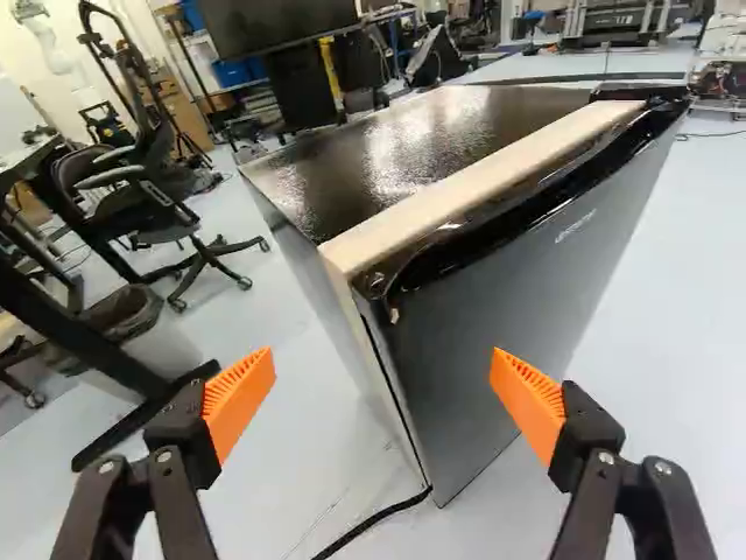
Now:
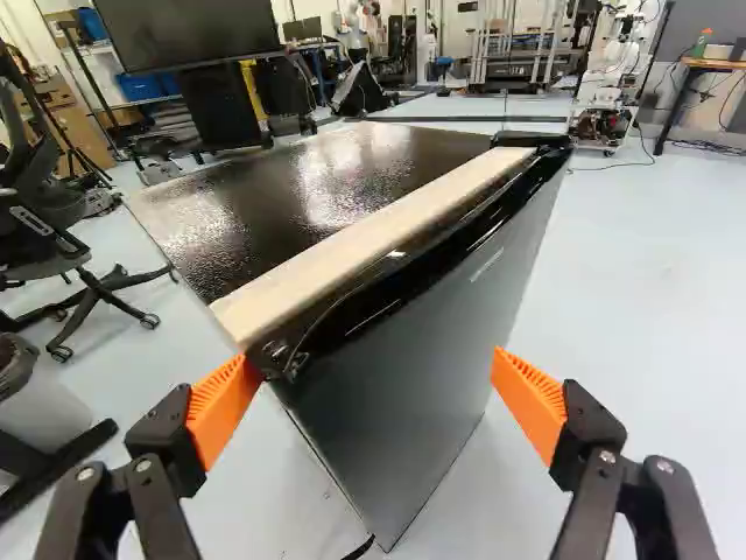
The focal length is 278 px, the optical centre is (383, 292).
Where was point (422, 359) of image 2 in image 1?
[498, 316]
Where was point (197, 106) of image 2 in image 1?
[281, 89]
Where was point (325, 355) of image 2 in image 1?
[415, 290]
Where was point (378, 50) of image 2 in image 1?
[457, 11]
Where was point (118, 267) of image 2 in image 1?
[219, 237]
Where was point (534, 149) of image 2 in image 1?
[642, 103]
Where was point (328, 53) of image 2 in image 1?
[404, 20]
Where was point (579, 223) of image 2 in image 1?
[693, 199]
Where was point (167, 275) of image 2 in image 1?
[258, 245]
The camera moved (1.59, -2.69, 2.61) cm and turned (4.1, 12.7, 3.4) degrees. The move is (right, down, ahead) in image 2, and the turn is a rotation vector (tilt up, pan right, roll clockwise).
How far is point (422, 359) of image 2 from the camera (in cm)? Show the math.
Same point in image 1: (498, 316)
Lens distortion: small
With the camera's turn undone = (498, 316) rotated by (-4.1, -12.7, -3.4) degrees = (433, 329)
Parallax in y = 329 - 359 = -30 px
Pixels from centre = 329 - 292 = 37 px
Depth = (focal length * move down - pixels from centre * move ahead) / parallax = (278 * (-2.69) - 37 * 2.61) / (-30) = (-747.82 - 96.57) / (-30) = -844.39 / (-30) = 28.1 cm
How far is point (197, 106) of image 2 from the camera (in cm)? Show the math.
Same point in image 1: (281, 89)
Lens distortion: small
With the camera's turn undone = (281, 89) rotated by (-4.1, -12.7, -3.4) degrees = (198, 105)
Parallax in x = 198 - 197 = 1 px, too small to triangulate
Estimated depth ~ 298.1 cm
